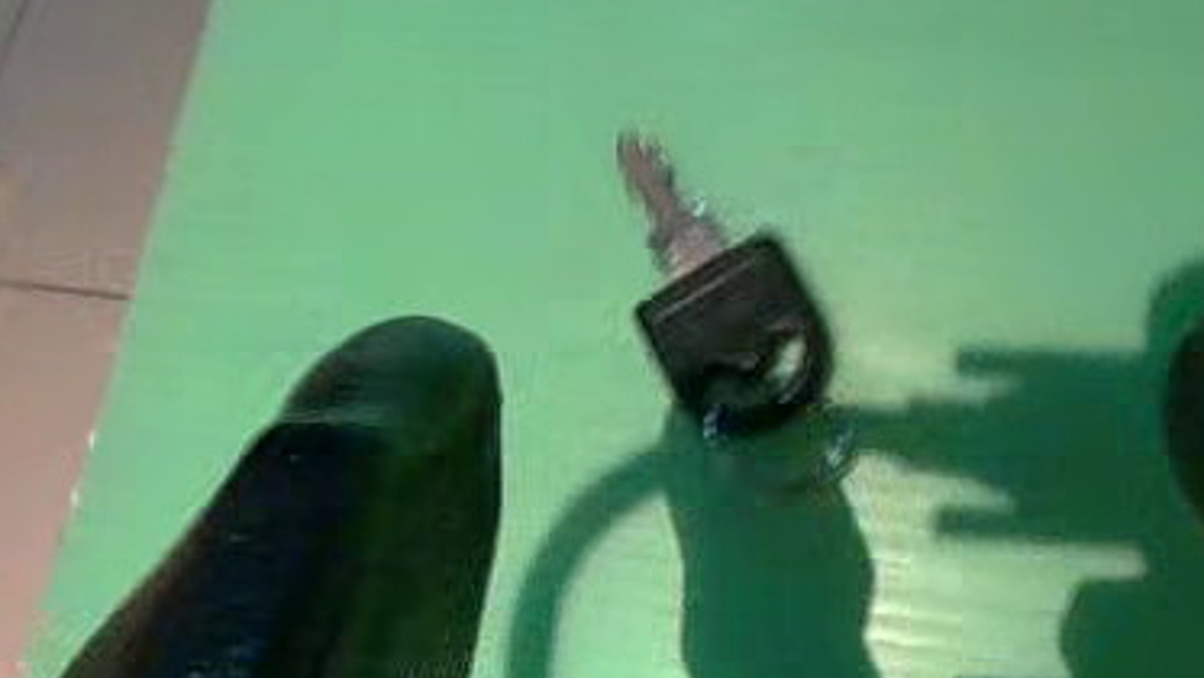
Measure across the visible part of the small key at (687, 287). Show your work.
Actual size ≈ 1.9 cm
Edge pixels: (637, 313), (778, 242)
Apparent size = √((778 − 637)² + (313 − 242)²) = 158 px
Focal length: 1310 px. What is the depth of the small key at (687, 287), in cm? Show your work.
Depth = focal length × actual size ÷ apparent size = 1310 × 1.9 ÷ 158 = 15.8 cm
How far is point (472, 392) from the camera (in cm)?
9.4
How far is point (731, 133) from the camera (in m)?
0.161
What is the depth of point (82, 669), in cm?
6.4
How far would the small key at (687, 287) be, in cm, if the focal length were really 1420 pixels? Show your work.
Depth = focal length × actual size ÷ apparent size = 1420 × 1.9 ÷ 158 = 17.1 cm
